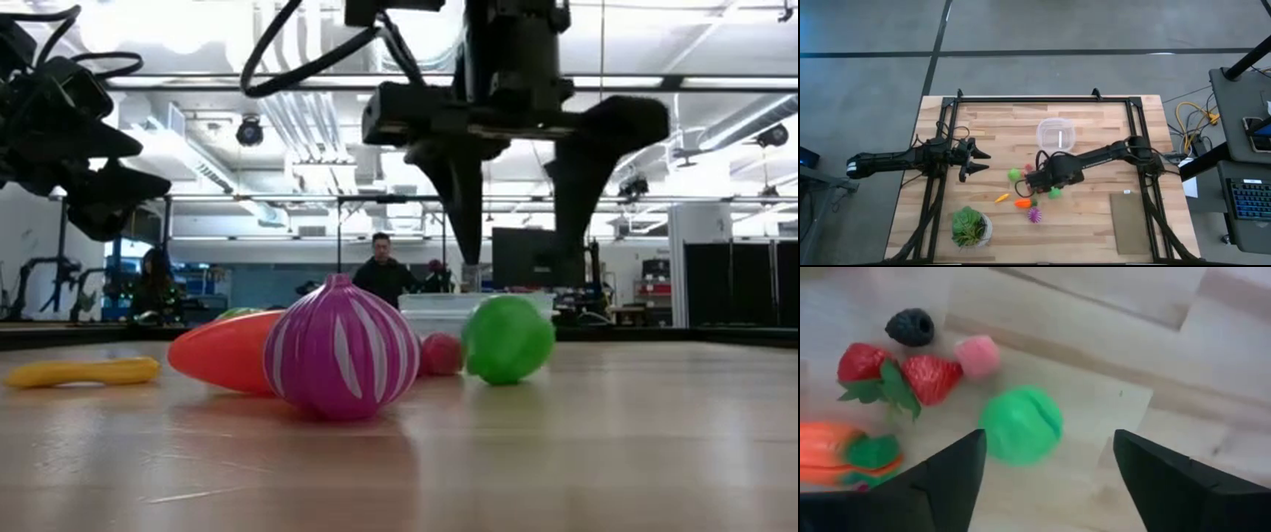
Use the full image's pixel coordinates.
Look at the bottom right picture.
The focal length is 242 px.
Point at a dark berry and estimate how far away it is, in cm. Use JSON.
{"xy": [910, 326], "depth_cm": 14.1}
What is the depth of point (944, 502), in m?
0.065
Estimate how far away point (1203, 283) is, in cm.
16.7
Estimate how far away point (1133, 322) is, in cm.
17.3
